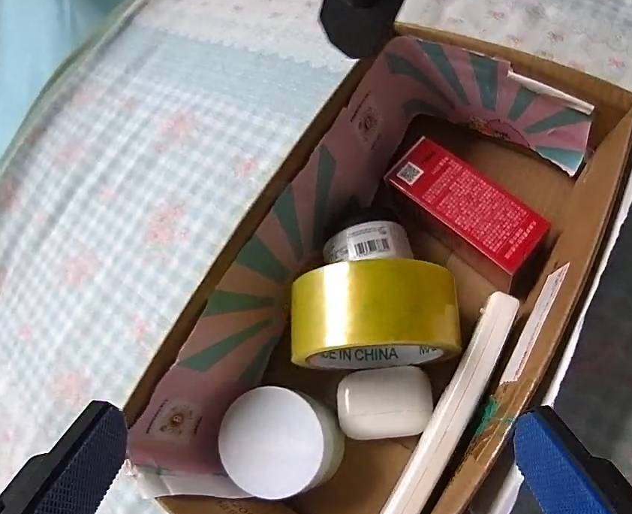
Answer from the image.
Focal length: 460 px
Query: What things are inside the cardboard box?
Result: A red carton, a jar with a barcode, a roll of yellow tape, a round white-topped container, a small white rounded case and a long white object.
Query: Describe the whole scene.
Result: An open cardboard box holding a few small items, including a roll of tape and a red carton, sits on a pale cloth with checks and flowers. The inside of the box is partly lined with pink and green striped paper. Two gripper fingers with blue pads show at the bottom corners of the view.
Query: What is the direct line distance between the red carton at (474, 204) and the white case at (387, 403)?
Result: 12.9 centimeters.
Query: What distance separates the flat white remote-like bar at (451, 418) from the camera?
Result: 21.6 centimeters.
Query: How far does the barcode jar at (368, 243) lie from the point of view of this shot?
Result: 27.2 centimeters.
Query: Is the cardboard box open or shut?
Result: The cardboard box is open, with its contents showing.
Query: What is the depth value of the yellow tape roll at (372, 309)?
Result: 22.4 centimeters.
